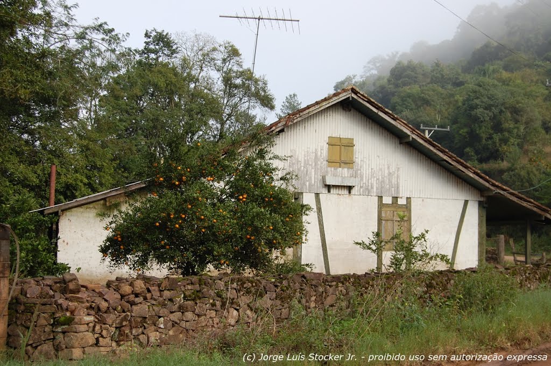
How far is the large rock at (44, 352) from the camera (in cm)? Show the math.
Edges: (31, 356), (55, 356)
True size ≈ 29.8 cm
Size in pixels = 55 − 31 = 24 px
Focal length ≈ 520 px
Distance = focal length × true size / size in pixels = 520 × 29.8 / 24 = 645.7 cm
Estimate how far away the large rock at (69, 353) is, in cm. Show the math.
Edges: (58, 355), (83, 353)
True size ≈ 31.5 cm
Size in pixels = √((83 − 58)² + (355 − 353)²) = 25 px
Distance = focal length × true size / size in pixels = 520 × 31.5 / 25 = 655.2 cm
